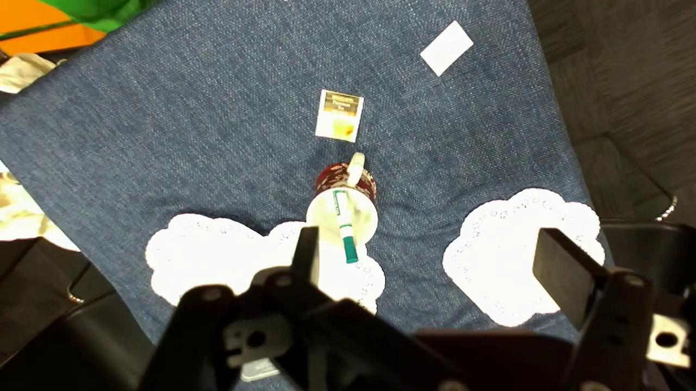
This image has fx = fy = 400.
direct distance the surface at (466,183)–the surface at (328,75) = 10.1 in
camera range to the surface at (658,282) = 40.7 in
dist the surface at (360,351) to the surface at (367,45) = 19.2 in
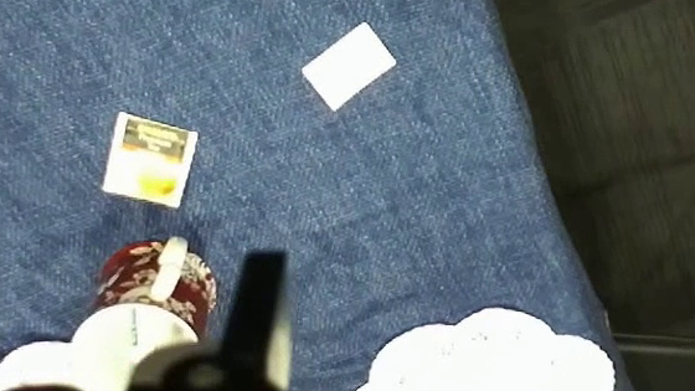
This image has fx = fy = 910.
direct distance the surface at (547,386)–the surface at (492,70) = 11.8 in
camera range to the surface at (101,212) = 27.6 in
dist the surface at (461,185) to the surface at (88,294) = 12.2 in
